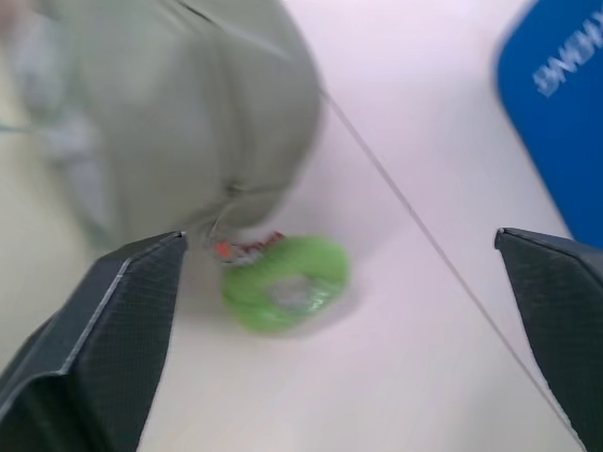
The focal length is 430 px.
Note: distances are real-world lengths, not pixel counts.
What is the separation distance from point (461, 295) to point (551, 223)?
0.438 feet

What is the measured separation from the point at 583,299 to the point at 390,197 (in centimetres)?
24.6

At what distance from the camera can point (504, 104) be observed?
1.283ft

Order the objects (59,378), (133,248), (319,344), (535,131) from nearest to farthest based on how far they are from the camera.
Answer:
(59,378)
(133,248)
(319,344)
(535,131)

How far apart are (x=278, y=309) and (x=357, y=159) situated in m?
0.140

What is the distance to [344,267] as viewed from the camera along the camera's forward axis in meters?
0.260

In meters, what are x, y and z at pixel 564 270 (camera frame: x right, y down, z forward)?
(0.048, 0.008, 0.076)

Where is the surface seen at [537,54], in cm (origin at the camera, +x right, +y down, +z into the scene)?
(20.0, -14.6, 35.5)

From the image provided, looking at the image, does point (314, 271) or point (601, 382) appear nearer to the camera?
point (601, 382)

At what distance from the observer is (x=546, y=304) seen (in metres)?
0.082

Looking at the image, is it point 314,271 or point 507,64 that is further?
point 507,64

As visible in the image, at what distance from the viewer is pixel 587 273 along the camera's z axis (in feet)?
0.231

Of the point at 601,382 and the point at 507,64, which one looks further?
the point at 507,64

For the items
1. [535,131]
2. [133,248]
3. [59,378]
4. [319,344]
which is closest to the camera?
[59,378]

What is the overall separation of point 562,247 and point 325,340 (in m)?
0.179

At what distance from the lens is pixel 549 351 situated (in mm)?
82

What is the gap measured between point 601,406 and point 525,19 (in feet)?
1.270

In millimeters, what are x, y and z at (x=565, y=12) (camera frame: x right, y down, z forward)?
(208, -168, 329)

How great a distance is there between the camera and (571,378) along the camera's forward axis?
0.075 metres

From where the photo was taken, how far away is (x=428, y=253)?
0.299 m

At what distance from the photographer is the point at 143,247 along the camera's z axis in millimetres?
84

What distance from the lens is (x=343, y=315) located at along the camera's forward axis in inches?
9.98
